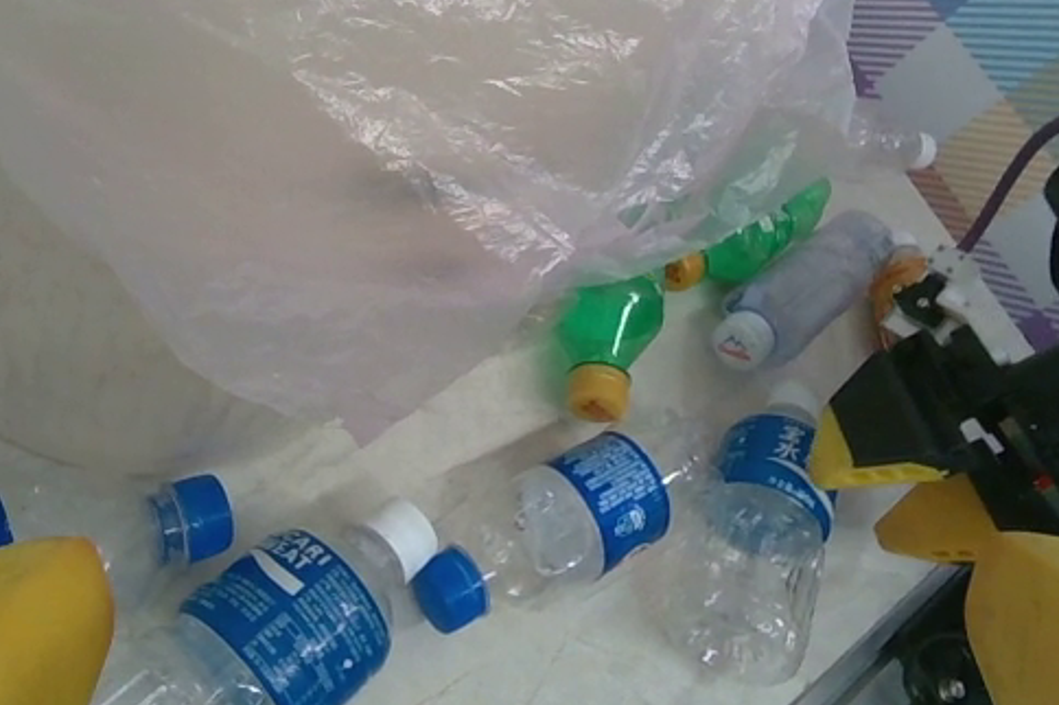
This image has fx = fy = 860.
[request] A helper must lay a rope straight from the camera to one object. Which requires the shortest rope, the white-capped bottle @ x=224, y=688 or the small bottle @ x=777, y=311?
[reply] The white-capped bottle.
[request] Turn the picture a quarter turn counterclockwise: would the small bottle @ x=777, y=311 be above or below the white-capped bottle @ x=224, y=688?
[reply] Above.
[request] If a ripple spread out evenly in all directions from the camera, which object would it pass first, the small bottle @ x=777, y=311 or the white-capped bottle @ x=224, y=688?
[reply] The white-capped bottle.
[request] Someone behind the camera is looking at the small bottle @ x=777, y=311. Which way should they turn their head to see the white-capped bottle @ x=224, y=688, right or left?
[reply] Left.
